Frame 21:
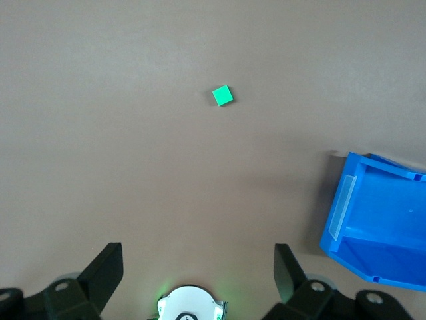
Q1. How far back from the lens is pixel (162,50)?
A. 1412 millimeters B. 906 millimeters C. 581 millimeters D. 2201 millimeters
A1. C. 581 millimeters

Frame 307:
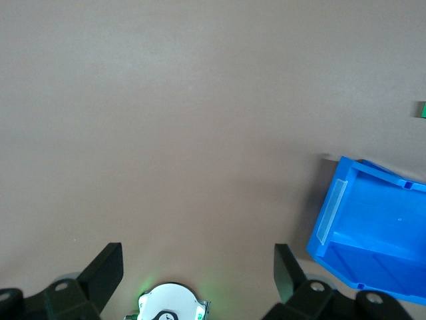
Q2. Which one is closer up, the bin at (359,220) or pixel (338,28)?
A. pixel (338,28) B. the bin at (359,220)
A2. A. pixel (338,28)

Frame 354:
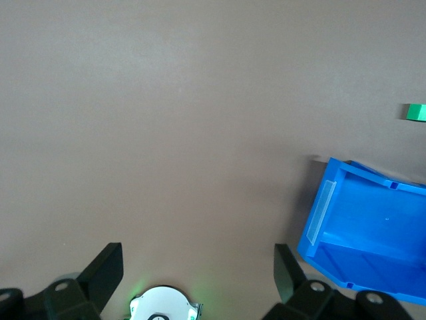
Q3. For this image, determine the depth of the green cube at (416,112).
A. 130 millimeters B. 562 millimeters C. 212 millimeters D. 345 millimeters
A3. B. 562 millimeters

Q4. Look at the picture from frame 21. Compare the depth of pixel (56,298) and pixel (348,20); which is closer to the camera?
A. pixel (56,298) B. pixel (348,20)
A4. A. pixel (56,298)

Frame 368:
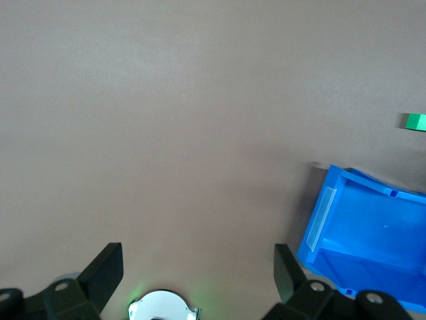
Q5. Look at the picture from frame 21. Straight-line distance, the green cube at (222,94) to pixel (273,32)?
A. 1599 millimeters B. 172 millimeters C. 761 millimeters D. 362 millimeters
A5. B. 172 millimeters

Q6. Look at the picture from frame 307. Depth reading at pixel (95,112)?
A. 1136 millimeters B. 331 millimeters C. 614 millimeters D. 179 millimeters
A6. C. 614 millimeters

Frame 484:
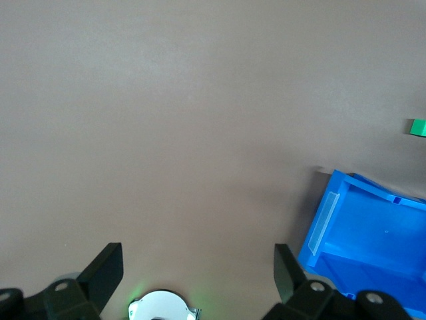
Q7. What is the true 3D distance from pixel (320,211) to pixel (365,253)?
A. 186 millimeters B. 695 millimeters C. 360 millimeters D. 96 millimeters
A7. A. 186 millimeters

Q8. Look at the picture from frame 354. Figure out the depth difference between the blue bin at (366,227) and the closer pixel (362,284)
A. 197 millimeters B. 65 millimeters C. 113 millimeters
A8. C. 113 millimeters

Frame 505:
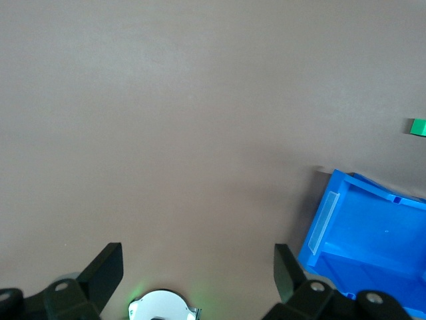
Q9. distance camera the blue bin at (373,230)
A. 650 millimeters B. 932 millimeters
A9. A. 650 millimeters

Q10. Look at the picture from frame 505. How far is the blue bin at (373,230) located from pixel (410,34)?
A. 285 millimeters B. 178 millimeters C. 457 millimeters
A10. C. 457 millimeters

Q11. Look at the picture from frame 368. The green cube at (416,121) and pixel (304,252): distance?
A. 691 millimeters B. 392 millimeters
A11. B. 392 millimeters

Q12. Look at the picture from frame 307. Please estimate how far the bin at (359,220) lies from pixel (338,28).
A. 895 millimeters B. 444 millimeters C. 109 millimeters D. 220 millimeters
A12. B. 444 millimeters

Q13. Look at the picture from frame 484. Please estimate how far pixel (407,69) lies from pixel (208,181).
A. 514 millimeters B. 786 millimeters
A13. A. 514 millimeters

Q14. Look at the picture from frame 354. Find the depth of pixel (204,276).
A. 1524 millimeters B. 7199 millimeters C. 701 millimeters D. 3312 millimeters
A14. C. 701 millimeters

